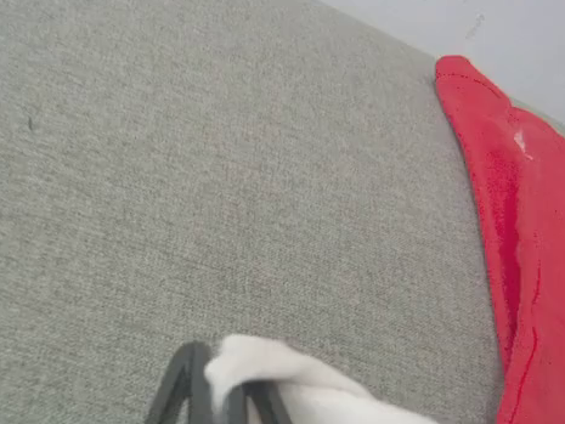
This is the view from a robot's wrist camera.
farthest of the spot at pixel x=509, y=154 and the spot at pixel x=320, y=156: spot at pixel x=509, y=154
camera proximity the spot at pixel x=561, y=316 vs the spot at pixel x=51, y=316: spot at pixel x=51, y=316
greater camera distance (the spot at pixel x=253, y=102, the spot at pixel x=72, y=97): spot at pixel x=253, y=102
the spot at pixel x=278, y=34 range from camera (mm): 308
